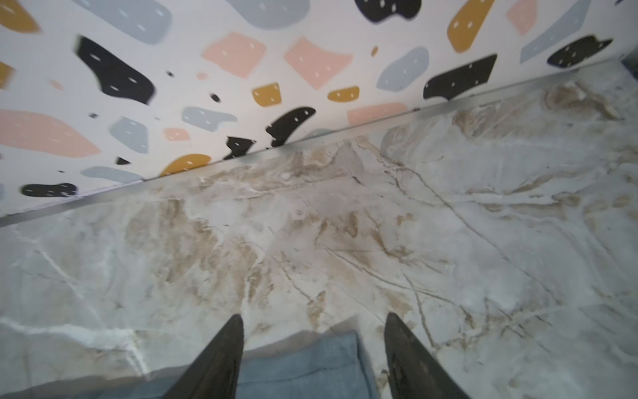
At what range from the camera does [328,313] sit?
150 millimetres

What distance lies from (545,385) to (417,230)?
0.10 m

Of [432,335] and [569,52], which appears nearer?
[432,335]

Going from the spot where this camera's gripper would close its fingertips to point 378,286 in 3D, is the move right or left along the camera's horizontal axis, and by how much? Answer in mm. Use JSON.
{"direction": "right", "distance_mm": 44}

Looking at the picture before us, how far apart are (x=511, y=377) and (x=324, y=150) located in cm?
17.8

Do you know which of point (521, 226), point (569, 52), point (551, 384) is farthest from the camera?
point (569, 52)

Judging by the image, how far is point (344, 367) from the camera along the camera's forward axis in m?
0.14

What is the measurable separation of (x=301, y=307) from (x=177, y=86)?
0.16 m

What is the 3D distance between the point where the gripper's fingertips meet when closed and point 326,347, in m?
0.06

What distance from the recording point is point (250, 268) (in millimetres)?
167

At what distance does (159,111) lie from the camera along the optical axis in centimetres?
16.6

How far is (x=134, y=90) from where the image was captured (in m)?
0.15

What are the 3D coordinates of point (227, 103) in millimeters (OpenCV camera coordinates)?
(-66, -67, 171)

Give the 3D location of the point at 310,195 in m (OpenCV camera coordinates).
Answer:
(-0.003, -0.001, 0.179)

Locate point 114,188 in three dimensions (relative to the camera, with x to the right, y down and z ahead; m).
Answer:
(-0.200, -0.009, 0.224)

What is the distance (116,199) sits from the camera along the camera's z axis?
206mm

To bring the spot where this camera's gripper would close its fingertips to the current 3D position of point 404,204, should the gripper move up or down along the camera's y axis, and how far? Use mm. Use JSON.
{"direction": "up", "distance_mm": 45}

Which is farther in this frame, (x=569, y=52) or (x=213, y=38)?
(x=569, y=52)

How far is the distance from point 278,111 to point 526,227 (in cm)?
19.5

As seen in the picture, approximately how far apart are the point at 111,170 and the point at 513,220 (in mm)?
337

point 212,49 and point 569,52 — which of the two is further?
point 569,52

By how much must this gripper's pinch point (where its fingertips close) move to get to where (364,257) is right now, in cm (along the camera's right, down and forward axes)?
(3.6, -1.1, 6.4)

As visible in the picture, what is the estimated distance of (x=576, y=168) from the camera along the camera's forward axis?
0.16 meters

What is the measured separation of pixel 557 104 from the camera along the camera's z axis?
0.570ft

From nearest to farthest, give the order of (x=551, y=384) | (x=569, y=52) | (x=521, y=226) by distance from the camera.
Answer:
1. (x=551, y=384)
2. (x=521, y=226)
3. (x=569, y=52)

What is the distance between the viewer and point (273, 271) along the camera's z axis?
16.4 centimetres

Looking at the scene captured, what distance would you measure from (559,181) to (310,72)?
18.8 centimetres
